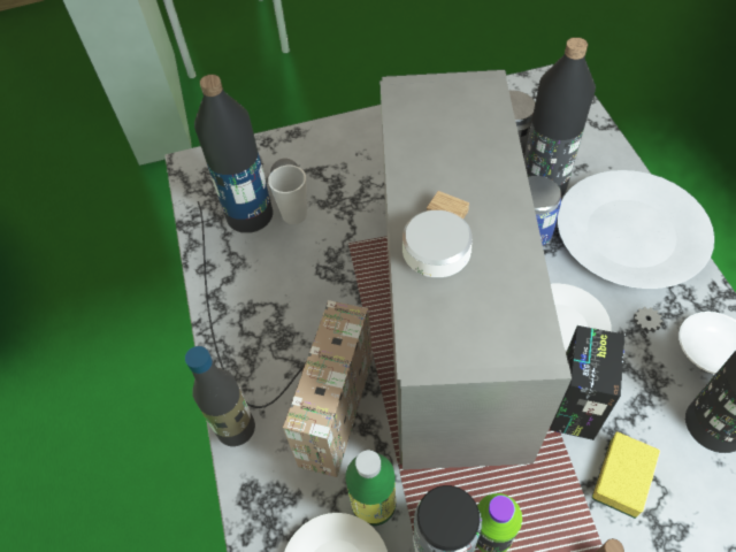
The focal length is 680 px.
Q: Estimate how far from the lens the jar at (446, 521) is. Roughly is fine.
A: 799 mm
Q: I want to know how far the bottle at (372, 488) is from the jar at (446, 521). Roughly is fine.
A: 100 mm
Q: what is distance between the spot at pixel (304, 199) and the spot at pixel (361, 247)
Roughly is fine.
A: 133 mm
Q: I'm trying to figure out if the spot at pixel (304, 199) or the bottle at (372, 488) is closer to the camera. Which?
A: the bottle at (372, 488)
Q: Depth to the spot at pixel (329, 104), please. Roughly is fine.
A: 2529 mm
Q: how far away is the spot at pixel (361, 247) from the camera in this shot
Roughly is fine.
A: 1216 mm
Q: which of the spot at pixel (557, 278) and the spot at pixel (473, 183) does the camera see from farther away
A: the spot at pixel (557, 278)
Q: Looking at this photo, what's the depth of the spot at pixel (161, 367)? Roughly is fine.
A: 1941 mm
